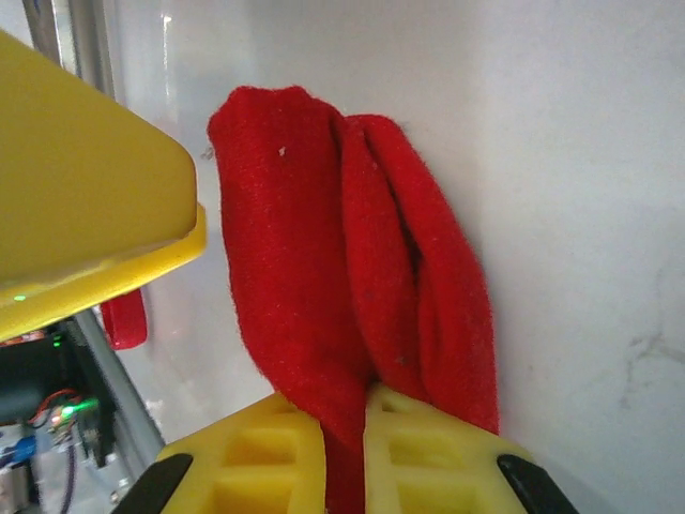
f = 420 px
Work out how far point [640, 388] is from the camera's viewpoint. 6.1 cm
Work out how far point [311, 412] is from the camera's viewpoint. 7.1 cm
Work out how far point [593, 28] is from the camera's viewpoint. 6.0 cm
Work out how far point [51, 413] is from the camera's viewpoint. 36.6 cm
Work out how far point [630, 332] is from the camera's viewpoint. 6.1 cm
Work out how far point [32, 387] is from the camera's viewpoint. 34.4 cm
